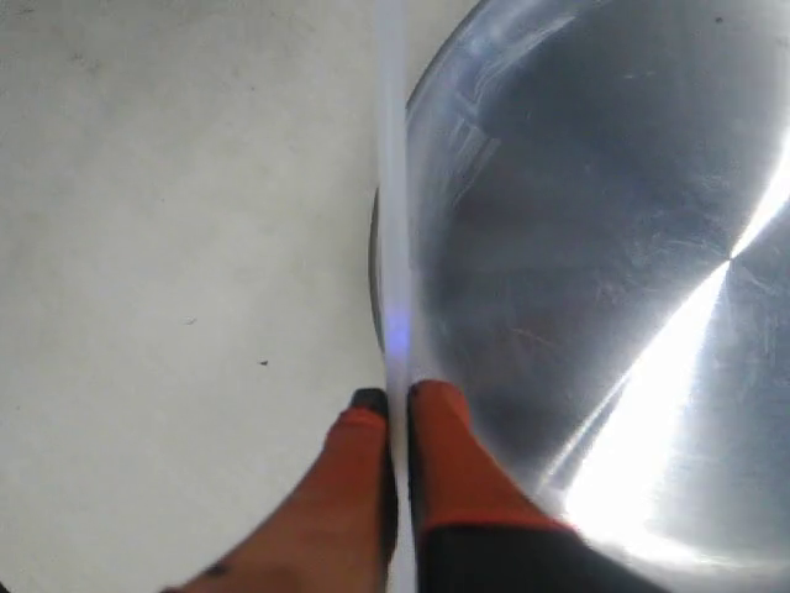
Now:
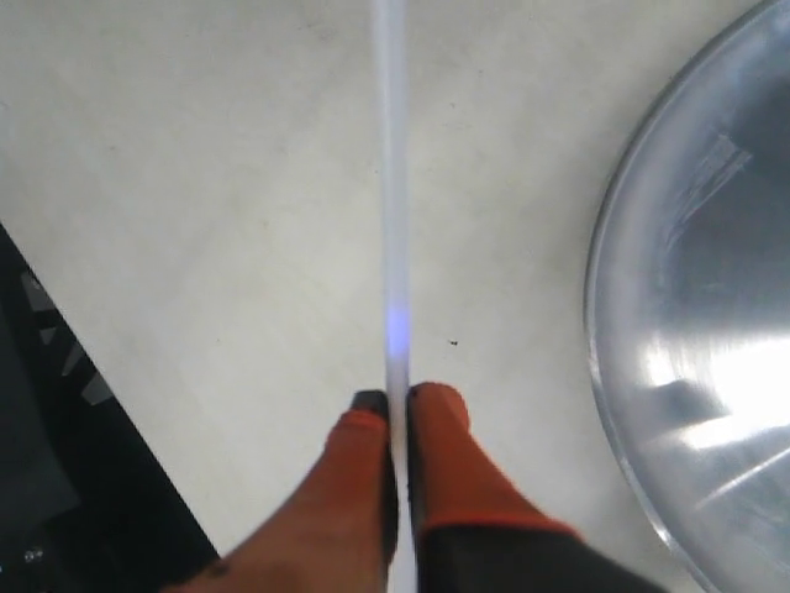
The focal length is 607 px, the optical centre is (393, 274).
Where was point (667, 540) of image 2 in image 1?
hidden
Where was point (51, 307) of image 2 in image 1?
out of view
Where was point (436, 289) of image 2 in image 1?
[239, 312]
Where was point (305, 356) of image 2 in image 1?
[115, 404]
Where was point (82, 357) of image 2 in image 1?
out of view
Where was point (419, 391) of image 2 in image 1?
on the gripper
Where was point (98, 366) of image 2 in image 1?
out of view
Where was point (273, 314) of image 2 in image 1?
[76, 365]
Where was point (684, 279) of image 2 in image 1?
[460, 266]
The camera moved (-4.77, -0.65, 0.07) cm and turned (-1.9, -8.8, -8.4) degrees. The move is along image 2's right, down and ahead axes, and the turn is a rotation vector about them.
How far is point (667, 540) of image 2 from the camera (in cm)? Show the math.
Same point in image 1: hidden, so can't triangulate
Depth ≈ 23.4 cm
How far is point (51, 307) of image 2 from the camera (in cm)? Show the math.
Same point in image 1: out of view, so can't triangulate
Depth ≈ 40.9 cm
